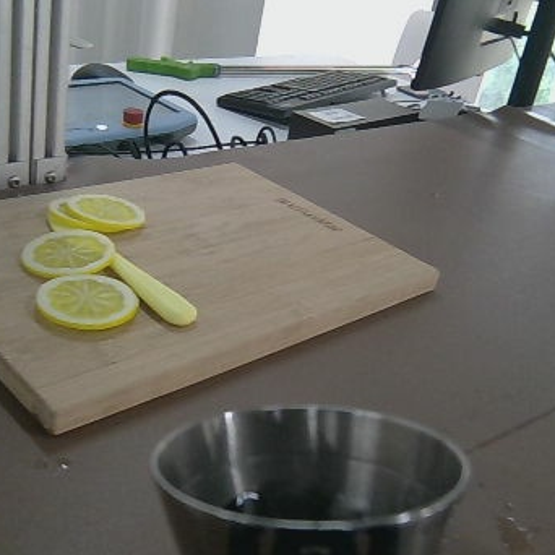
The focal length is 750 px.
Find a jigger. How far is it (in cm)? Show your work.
Pixel: (323, 546)
Opposite edges: (180, 552), (435, 552)
Size in the image = 435 - 180 = 255 px
Real size ≈ 5.3 cm
Distance from the camera = focal length · real size / size in the image = 750 · 5.3 / 255 = 15.6 cm
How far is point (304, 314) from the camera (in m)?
0.48
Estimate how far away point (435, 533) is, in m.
0.15
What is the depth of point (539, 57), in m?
1.18
